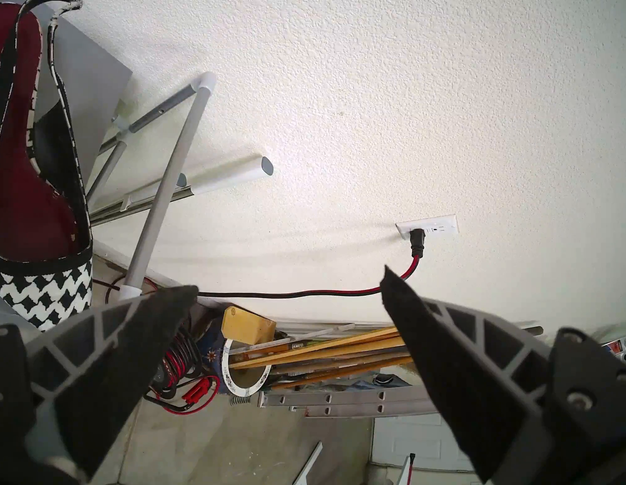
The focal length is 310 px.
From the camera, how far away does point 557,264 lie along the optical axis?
2.298ft

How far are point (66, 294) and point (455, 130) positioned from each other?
456 mm

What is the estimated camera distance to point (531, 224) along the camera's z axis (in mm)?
563

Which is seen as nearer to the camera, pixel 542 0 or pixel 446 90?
pixel 542 0

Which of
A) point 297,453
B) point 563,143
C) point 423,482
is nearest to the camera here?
point 563,143

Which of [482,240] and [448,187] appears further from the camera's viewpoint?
[482,240]

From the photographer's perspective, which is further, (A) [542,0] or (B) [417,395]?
(B) [417,395]

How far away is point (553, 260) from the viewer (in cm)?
68.4

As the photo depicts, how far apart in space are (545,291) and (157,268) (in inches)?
49.68

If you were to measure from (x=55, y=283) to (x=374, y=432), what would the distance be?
169.44 inches

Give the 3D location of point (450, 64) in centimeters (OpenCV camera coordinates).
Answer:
(15.6, -19.4, 31.0)

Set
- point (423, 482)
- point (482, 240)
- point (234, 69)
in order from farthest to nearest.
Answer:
point (423, 482)
point (482, 240)
point (234, 69)

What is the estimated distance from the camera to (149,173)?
1.797 ft

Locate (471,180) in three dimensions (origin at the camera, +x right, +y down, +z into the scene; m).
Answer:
(0.254, -0.095, 0.475)

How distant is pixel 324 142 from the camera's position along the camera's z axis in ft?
1.42

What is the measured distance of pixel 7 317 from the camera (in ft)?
0.56

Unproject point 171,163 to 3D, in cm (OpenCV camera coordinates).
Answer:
(-12.5, -6.8, 25.0)

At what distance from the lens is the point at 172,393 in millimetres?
1113

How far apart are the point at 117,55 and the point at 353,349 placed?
4.376 feet

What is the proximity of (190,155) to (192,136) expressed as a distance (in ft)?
0.80

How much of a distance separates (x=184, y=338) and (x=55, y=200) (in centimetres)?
116.0

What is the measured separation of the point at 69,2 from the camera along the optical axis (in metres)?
0.14

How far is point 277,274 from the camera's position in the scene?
0.94m
